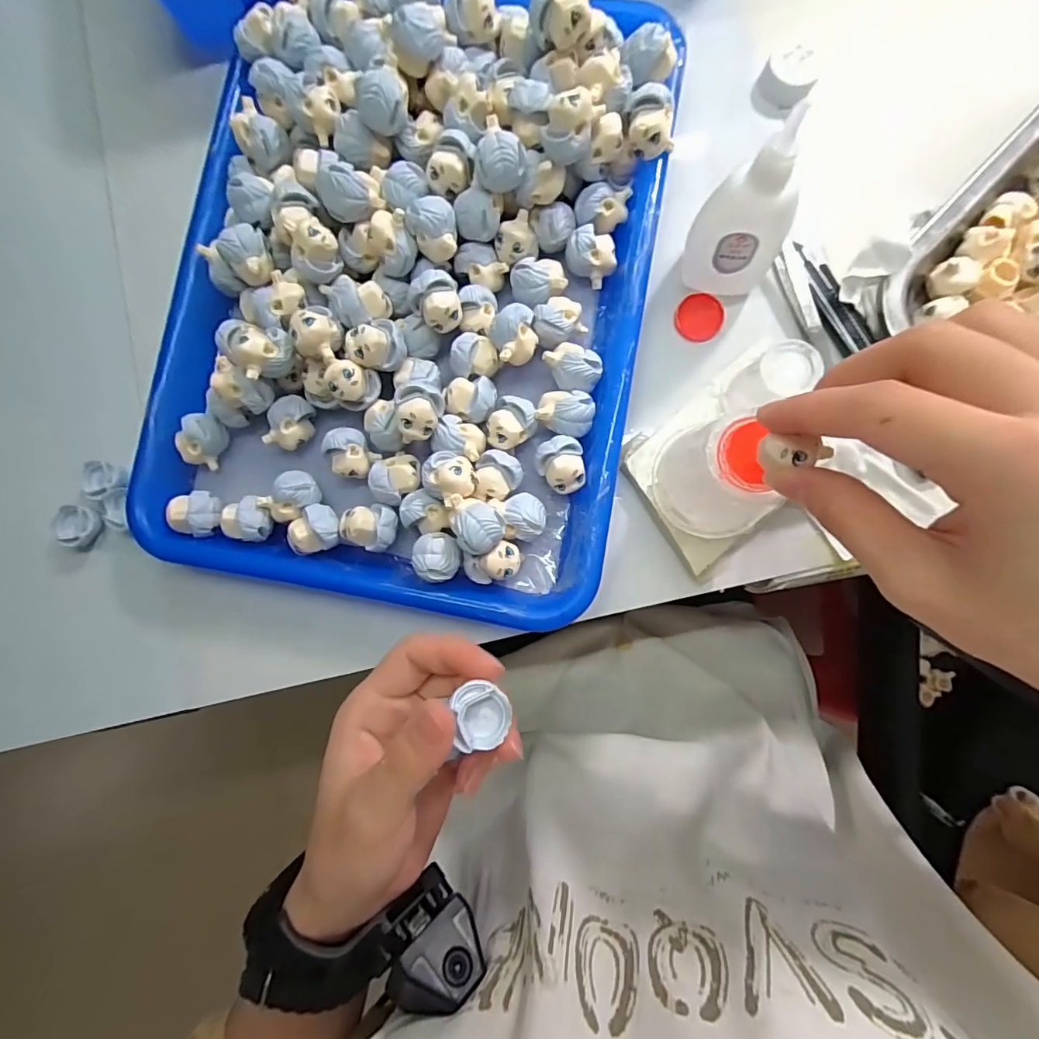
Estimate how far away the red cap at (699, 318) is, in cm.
27.1
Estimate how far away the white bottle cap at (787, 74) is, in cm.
27.5
